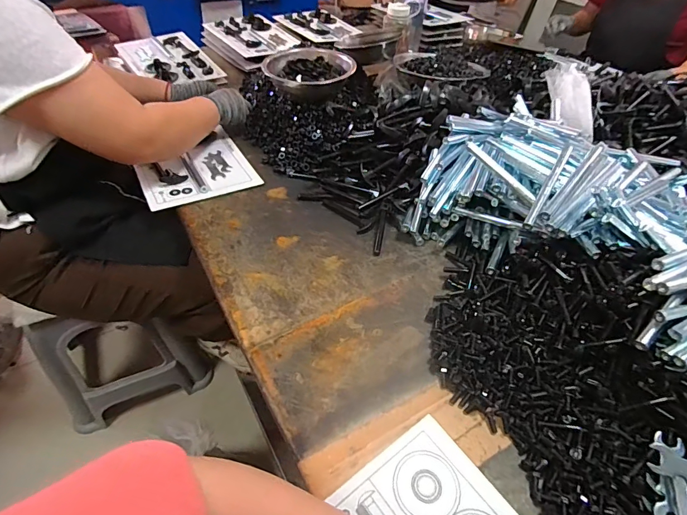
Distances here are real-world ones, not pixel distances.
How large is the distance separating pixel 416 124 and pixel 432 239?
0.793ft

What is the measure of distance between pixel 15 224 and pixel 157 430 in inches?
18.44

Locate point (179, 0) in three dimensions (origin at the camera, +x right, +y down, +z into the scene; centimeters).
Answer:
(-83.5, -130.6, 200.6)

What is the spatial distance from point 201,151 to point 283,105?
0.742ft

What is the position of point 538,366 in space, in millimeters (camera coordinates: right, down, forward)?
(256, 143, 516)

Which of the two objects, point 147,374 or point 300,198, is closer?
point 300,198

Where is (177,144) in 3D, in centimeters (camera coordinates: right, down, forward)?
(-34.4, -23.5, 81.8)

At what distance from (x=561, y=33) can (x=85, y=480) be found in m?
1.95

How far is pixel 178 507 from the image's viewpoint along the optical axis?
275 millimetres

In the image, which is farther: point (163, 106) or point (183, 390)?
point (183, 390)

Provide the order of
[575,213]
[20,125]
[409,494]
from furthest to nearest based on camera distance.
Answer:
[20,125], [575,213], [409,494]

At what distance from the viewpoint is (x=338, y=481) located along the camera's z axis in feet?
1.44

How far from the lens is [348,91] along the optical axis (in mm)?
1053

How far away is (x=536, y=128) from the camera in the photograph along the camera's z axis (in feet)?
2.33

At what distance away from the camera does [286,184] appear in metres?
0.85

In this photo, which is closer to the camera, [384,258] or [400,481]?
[400,481]

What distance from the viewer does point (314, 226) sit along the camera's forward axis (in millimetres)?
760

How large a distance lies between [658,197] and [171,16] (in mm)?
2292

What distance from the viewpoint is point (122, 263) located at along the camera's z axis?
0.78 metres

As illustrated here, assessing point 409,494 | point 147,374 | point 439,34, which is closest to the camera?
point 409,494

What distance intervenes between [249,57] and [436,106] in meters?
0.75

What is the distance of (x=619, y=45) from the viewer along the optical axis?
156.3 centimetres

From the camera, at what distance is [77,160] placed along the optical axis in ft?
2.41
